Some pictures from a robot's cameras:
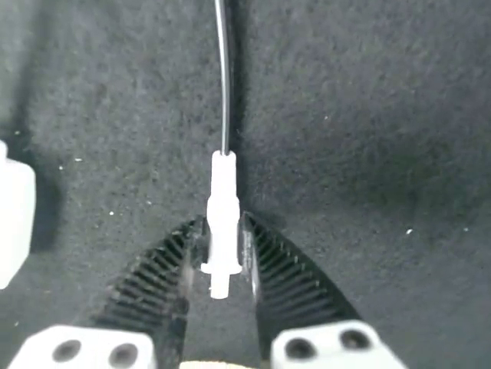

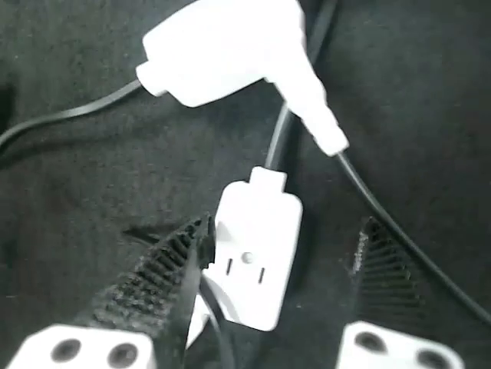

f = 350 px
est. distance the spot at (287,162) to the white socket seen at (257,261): 4cm.
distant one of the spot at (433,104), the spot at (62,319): The spot at (62,319).
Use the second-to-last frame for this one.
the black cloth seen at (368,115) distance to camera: 11cm.
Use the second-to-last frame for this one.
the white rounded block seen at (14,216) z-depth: 12cm.
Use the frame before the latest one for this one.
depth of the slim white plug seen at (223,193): 12cm.
